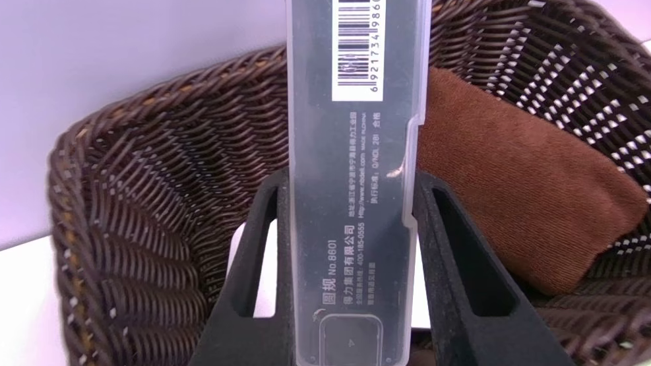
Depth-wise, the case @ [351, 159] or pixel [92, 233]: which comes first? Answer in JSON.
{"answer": "case @ [351, 159]"}
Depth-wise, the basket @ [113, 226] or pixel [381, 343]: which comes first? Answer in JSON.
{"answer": "pixel [381, 343]"}
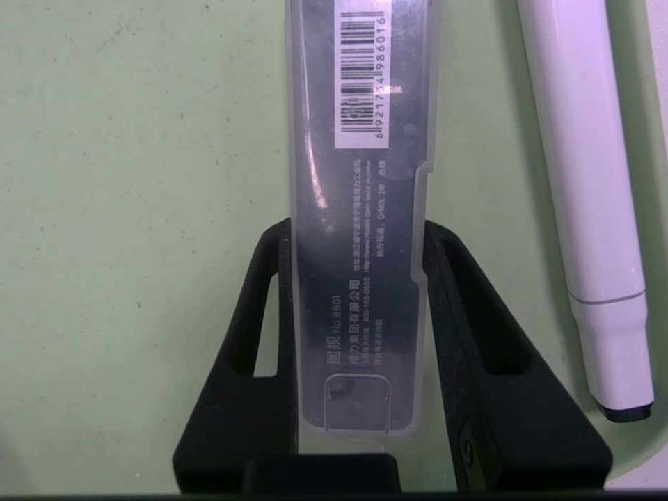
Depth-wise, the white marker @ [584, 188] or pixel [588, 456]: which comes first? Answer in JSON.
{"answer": "pixel [588, 456]"}
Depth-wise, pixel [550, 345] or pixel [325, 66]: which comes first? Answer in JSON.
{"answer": "pixel [325, 66]"}
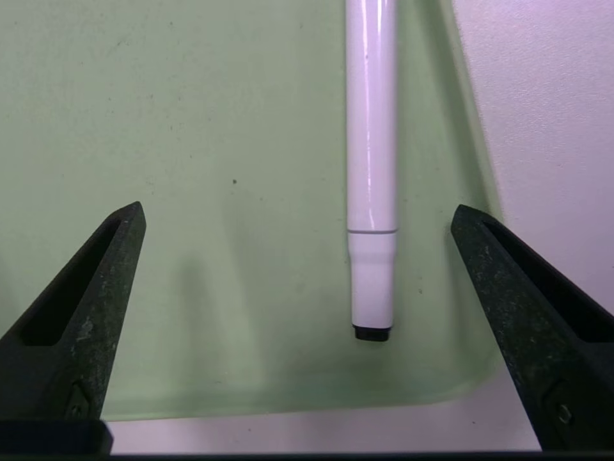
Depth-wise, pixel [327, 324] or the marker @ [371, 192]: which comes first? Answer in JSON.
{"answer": "marker @ [371, 192]"}
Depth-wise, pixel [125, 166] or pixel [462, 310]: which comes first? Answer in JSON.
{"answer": "pixel [462, 310]"}
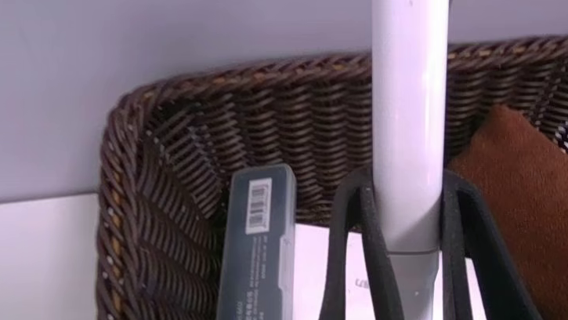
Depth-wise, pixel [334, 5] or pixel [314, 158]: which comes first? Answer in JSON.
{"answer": "pixel [334, 5]"}
